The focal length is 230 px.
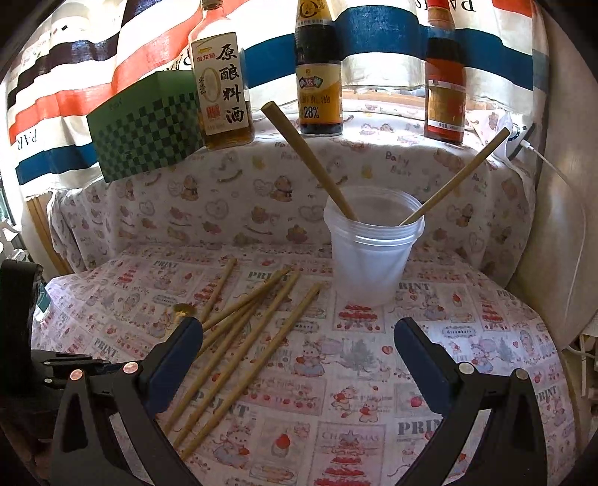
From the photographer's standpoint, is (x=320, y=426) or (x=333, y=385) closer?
(x=320, y=426)

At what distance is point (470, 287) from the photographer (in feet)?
0.782

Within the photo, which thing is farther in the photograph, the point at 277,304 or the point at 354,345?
the point at 277,304

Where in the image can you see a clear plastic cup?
(370, 269)

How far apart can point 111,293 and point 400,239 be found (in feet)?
1.299

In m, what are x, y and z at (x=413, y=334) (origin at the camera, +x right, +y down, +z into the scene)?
(0.049, 0.035, 0.086)

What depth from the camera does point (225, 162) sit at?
0.268 m

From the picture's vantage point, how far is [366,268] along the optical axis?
203 millimetres

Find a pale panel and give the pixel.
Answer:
[568,224]

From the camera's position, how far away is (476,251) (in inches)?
10.73

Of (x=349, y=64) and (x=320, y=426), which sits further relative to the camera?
(x=349, y=64)

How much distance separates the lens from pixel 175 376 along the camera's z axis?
7.2cm

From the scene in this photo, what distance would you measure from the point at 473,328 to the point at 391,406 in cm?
13.2

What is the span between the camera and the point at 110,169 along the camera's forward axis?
0.259 metres

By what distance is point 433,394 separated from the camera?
6.1cm

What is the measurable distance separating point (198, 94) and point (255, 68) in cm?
9.0

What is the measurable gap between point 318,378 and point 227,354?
0.090 m

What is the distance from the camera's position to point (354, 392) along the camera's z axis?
0.162m

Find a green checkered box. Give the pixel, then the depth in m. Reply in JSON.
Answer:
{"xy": [146, 127], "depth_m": 0.217}

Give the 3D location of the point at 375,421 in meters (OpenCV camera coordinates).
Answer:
(0.060, 0.134, 0.138)

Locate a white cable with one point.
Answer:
[553,165]
